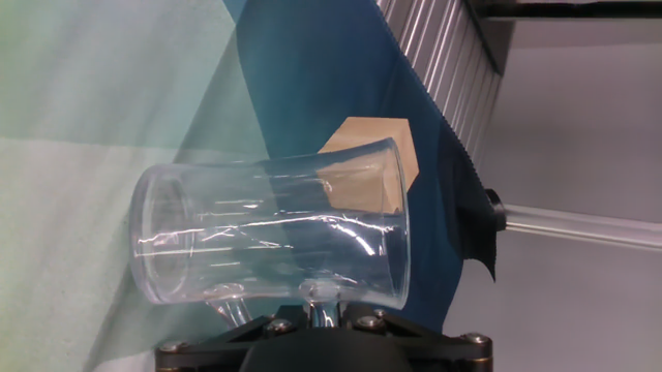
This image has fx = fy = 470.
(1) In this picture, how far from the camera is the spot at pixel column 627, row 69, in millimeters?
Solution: 915 mm
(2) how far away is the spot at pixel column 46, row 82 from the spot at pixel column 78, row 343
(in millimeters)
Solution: 132 mm
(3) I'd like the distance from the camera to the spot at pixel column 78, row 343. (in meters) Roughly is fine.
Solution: 0.24 m
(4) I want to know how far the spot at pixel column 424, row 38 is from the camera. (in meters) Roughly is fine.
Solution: 0.56 m
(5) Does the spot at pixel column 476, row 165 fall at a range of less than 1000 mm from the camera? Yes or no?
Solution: Yes
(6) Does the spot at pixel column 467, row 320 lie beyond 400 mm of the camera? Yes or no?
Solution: Yes
